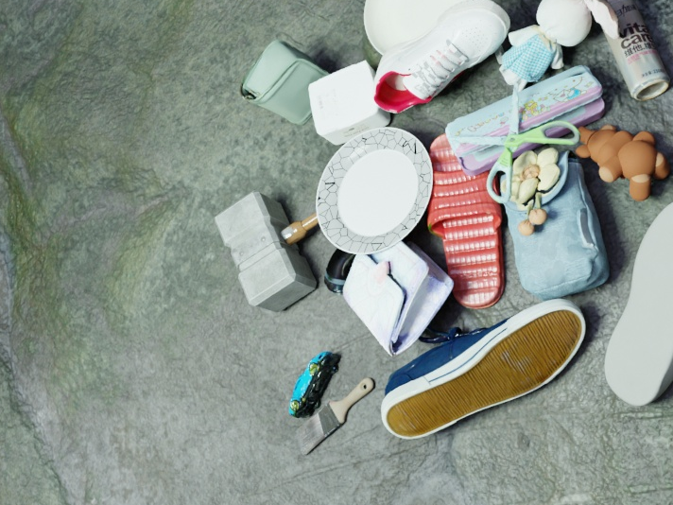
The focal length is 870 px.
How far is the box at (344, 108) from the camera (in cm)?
133.2
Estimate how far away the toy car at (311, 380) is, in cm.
124.9
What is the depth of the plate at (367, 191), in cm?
122.6
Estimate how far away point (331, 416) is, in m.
1.235
